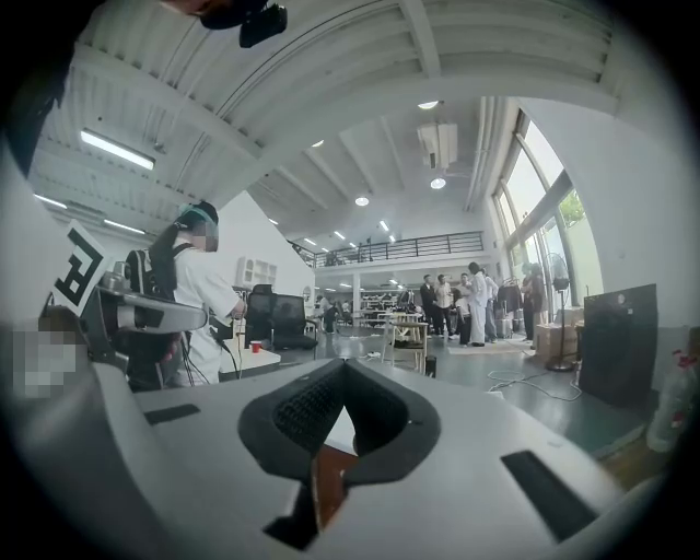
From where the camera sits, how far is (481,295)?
2.854 meters

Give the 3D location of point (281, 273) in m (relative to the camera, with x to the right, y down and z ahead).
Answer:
(-1.966, -0.116, 4.590)

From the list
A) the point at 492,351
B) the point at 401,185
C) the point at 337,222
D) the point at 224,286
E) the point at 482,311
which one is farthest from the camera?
the point at 337,222

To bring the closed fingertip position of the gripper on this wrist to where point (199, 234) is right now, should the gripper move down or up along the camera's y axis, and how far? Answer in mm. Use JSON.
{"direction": "up", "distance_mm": 261}

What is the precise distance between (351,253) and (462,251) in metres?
4.555

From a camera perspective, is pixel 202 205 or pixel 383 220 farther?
pixel 383 220

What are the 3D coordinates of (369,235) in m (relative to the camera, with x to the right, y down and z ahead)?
(0.886, -1.910, 7.286)

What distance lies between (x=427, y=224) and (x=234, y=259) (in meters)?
6.517

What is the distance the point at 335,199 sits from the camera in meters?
7.300

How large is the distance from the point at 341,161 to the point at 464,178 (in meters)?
4.499

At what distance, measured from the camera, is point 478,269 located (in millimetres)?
3066

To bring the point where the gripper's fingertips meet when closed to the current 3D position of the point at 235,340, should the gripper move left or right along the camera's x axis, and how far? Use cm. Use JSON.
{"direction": "left", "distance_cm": 98.3}

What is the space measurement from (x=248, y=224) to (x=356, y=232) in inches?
189.54

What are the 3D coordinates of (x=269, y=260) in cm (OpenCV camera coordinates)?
(-219.1, -47.1, 426.6)

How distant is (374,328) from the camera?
613.9cm

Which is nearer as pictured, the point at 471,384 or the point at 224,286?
the point at 224,286

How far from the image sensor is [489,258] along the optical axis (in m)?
4.576

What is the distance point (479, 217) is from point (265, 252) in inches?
287.45

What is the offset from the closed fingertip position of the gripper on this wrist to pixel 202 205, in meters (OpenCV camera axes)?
(-0.721, -0.416, 0.514)

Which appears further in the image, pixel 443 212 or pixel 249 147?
pixel 443 212

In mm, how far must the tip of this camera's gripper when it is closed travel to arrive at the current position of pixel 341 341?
3977

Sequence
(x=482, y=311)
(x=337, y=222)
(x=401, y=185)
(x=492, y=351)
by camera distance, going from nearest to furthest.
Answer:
1. (x=492, y=351)
2. (x=482, y=311)
3. (x=401, y=185)
4. (x=337, y=222)

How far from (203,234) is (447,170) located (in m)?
6.330

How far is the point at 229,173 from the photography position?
173.0 cm

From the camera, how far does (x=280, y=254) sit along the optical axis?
4666 mm

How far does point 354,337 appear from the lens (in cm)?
439.6

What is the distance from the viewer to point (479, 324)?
2792mm
